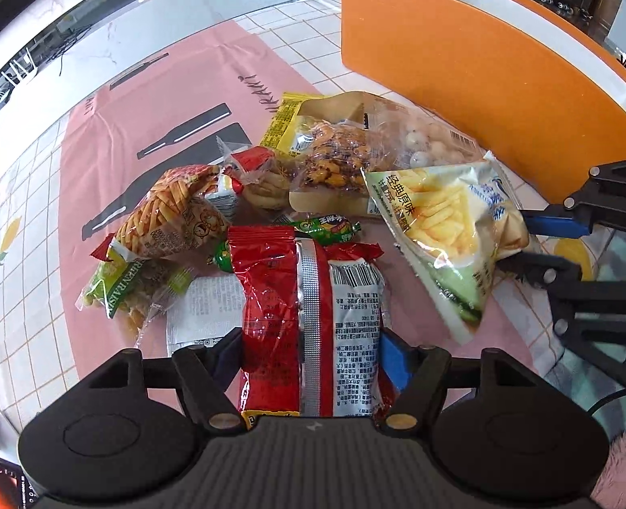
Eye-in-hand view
1. Estimate the distance from the camera to point (420, 378). In centimetres, please.
Point (420, 378) appears at a camera distance of 7.7 centimetres.
2. Estimate the distance from the camera to point (485, 206). In centimetres, please.
Point (485, 206) appears at a camera distance of 13.4 centimetres.
3. Estimate the distance from the camera to point (227, 480). In centimetres, please.
Point (227, 480) appears at a camera distance of 4.1 centimetres.
4. Estimate the distance from the camera to point (220, 333). In centimetres, please.
Point (220, 333) appears at a camera distance of 17.0 centimetres.
5. Estimate the distance from the camera to point (168, 255). In centimetres, please.
Point (168, 255) appears at a camera distance of 17.0 centimetres.
6. Estimate the distance from the camera to point (270, 172). In centimetres, please.
Point (270, 172) appears at a camera distance of 18.0 centimetres.
7. Depth reading at point (535, 186) in centimetres?
The camera is separated from point (535, 186) by 20.2 centimetres.
